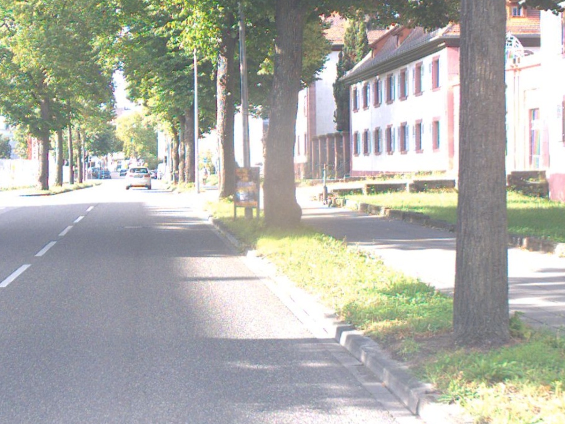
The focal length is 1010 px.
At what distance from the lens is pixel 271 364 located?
26.2 ft

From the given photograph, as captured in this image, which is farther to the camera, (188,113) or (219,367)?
(188,113)

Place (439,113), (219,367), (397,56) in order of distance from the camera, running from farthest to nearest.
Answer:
1. (397,56)
2. (439,113)
3. (219,367)

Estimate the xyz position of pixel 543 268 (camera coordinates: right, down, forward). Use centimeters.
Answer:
(330, 68, 1339)

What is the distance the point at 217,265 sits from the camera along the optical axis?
49.4 feet

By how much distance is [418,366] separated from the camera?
289 inches

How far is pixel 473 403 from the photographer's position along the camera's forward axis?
241 inches

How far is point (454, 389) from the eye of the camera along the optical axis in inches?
257

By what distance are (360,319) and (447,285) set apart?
9.65 feet

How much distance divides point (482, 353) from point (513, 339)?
1.81ft

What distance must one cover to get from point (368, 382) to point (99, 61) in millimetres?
59452

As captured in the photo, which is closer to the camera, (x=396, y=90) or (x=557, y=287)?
(x=557, y=287)

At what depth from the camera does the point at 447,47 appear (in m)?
50.3

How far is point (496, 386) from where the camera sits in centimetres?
651

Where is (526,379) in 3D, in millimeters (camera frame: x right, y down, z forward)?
(1502, 989, 6551)

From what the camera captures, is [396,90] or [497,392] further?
[396,90]

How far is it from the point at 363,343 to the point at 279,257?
6.43 meters

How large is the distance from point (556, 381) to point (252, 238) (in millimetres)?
11471

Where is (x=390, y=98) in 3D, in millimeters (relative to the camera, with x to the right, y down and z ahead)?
(6517, -6631, 62335)

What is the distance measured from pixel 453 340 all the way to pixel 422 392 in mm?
1293

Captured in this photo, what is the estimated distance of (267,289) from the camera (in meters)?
12.5

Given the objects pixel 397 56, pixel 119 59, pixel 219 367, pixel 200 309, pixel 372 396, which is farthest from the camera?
pixel 119 59

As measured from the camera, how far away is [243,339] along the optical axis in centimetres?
897
